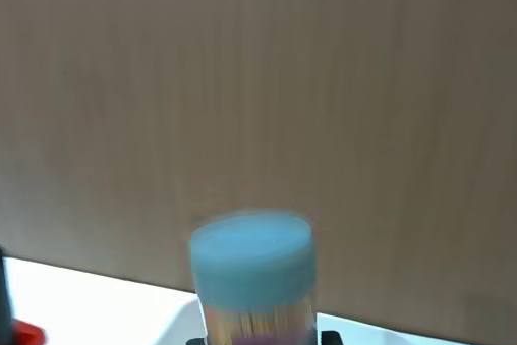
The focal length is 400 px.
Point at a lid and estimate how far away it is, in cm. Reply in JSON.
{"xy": [252, 260], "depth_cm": 12.5}
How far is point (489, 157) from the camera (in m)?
0.343
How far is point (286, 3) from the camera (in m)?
0.326
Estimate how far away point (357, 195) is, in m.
0.395
